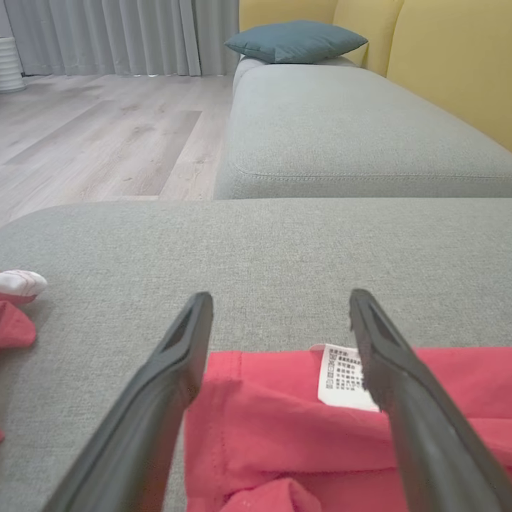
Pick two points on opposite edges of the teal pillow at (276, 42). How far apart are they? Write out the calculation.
Real size ≈ 65.7 cm
Edge pixels: (225, 42), (367, 42)
Size in the image = 367 − 225 = 142 px
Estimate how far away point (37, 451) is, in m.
0.163
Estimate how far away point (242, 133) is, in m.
0.675
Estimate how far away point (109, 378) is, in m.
0.195
